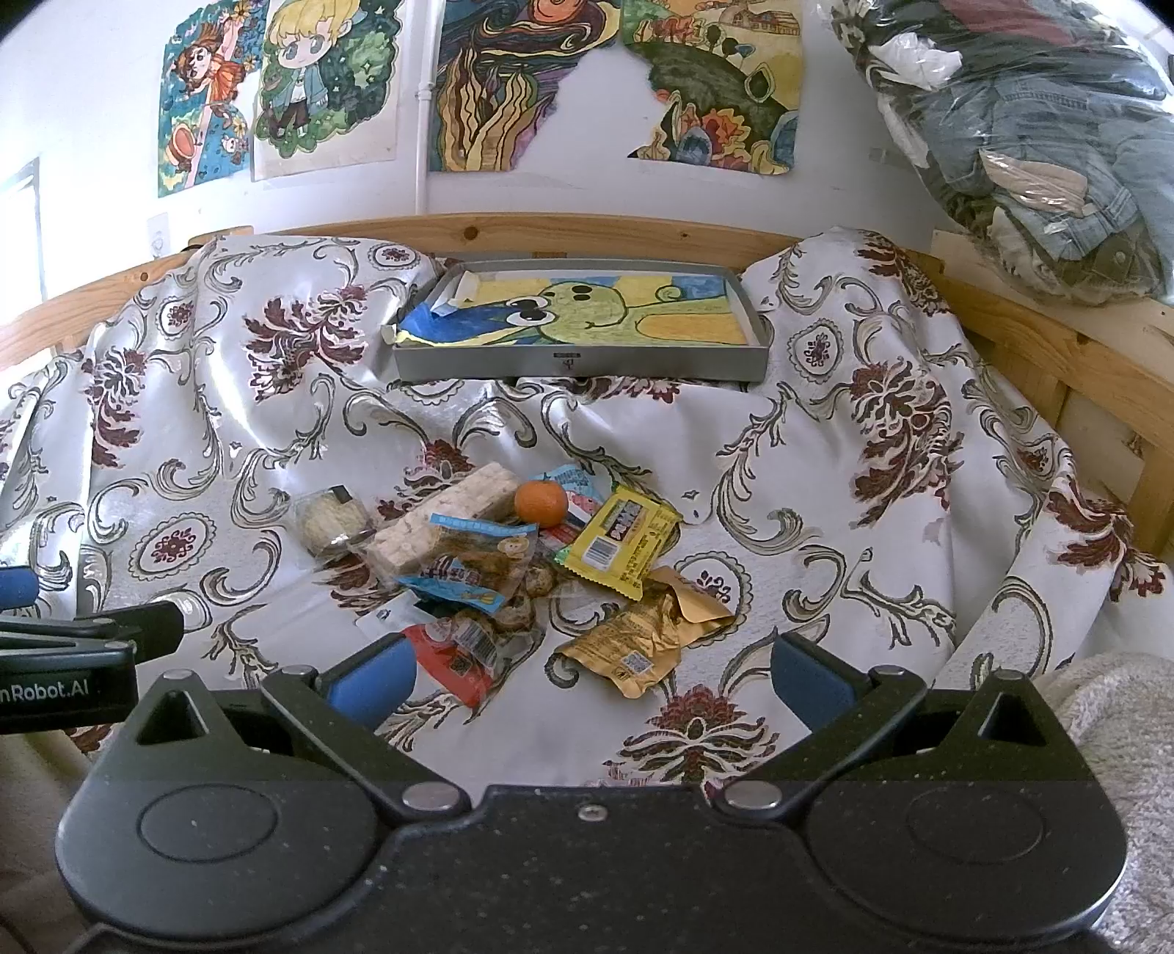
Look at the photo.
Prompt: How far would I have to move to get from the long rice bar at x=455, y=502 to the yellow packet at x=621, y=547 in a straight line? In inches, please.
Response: 4.8 in

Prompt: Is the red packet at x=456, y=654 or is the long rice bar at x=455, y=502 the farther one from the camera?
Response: The long rice bar

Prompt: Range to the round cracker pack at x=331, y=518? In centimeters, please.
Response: 36.1 cm

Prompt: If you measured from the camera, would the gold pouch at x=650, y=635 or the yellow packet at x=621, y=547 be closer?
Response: The gold pouch

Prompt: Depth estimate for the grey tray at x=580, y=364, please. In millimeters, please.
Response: 482 mm

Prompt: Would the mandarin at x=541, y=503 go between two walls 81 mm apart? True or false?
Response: True

